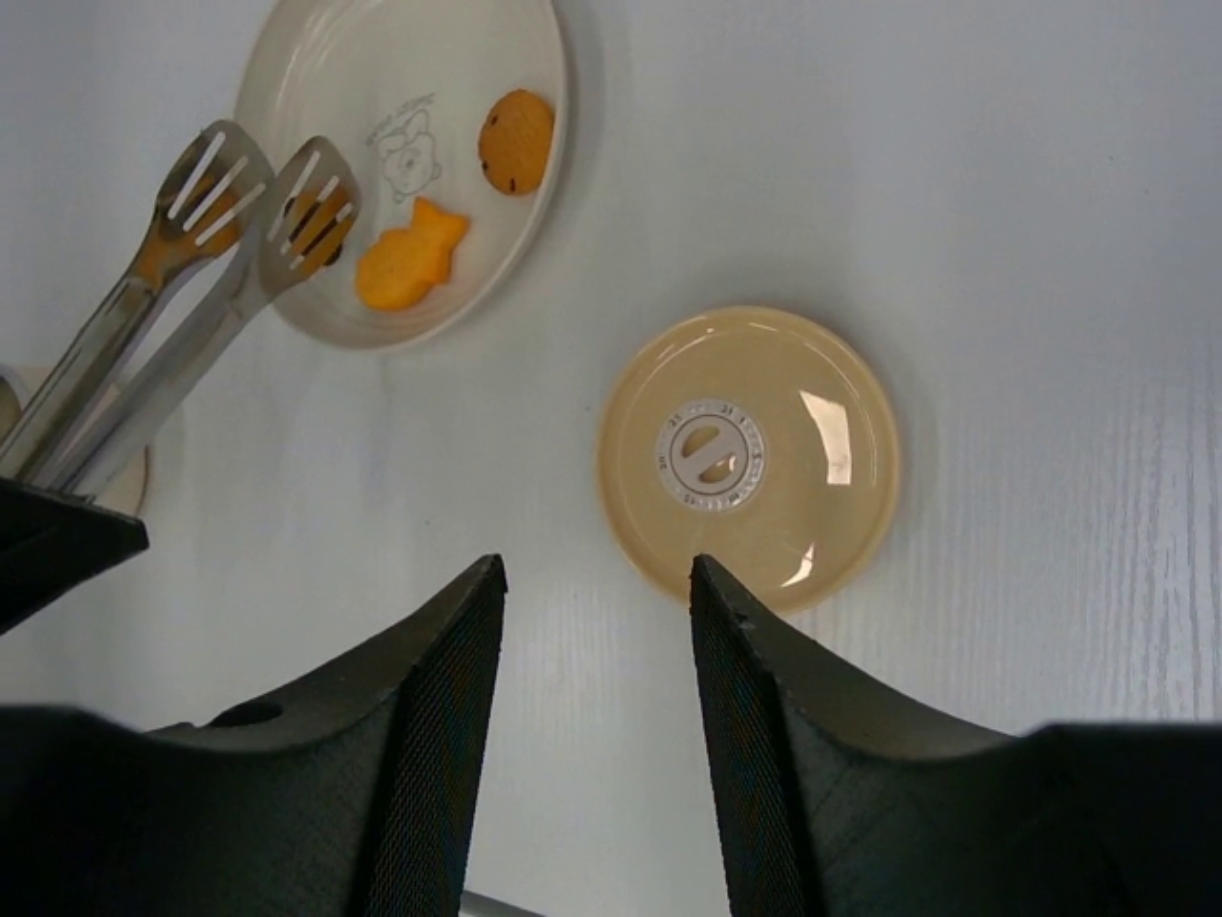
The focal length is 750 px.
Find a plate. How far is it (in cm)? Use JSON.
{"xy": [392, 77], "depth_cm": 35.8}
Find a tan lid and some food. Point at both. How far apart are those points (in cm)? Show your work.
Tan lid: at (749, 440), depth ≈ 27.7 cm
Food: at (516, 138), depth ≈ 31.8 cm
Difference across the image ≈ 15.9 cm
Depth difference = 31.8 - 27.7 = 4.1 cm
Straight-line distance = sqrt(difference across the image^2 + depth difference^2) = sqrt(15.9^2 + 4.1^2) = 16.4 cm
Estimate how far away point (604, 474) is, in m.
0.302
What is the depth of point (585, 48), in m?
0.316
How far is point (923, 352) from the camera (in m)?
0.259
